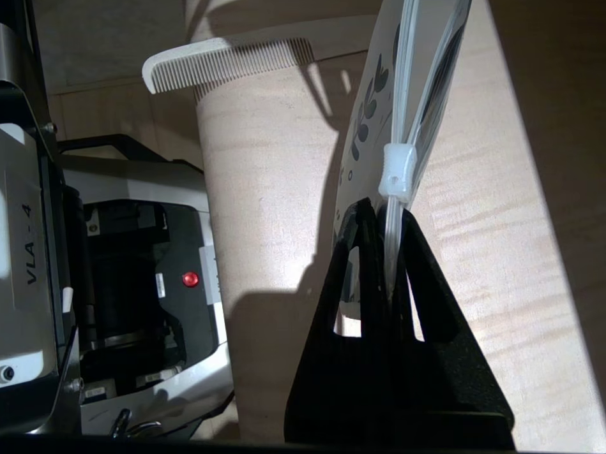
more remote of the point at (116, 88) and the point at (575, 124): the point at (116, 88)
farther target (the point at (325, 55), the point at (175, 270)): the point at (175, 270)
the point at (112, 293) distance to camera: 77.2cm
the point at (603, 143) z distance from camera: 26.0cm
